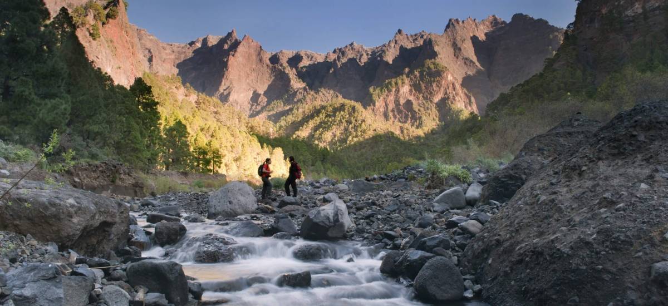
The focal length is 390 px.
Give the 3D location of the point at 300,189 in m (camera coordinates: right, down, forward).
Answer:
(-1.77, 1.94, 20.59)

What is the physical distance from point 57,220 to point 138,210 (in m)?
10.0

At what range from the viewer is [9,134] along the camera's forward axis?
53.4ft

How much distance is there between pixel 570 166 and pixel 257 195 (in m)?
14.6

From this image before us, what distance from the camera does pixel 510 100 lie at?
7181cm

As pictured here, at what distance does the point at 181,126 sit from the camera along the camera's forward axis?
181 feet

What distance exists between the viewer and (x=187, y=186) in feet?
102

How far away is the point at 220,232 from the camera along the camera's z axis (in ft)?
33.1

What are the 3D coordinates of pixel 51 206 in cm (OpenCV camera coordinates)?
(-410, 78, 570)

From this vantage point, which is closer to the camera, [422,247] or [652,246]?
[652,246]

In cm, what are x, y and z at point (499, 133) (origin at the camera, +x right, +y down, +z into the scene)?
(1686, -196, 4012)

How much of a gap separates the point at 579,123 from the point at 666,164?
7.54 meters

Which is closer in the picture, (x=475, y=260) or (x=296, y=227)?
(x=475, y=260)

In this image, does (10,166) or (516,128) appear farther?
(516,128)

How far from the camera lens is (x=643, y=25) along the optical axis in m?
61.9

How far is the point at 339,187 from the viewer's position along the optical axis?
20.2m

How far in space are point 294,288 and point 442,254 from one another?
2.53 metres

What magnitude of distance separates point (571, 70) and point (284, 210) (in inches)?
2617

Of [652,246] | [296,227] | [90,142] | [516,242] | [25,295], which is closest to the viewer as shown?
[25,295]

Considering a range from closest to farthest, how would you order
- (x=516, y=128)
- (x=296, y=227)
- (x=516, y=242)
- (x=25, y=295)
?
(x=25, y=295) < (x=516, y=242) < (x=296, y=227) < (x=516, y=128)

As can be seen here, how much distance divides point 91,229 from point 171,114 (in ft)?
246

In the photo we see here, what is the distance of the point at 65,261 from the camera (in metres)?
5.19

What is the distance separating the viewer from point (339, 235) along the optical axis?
30.7 ft
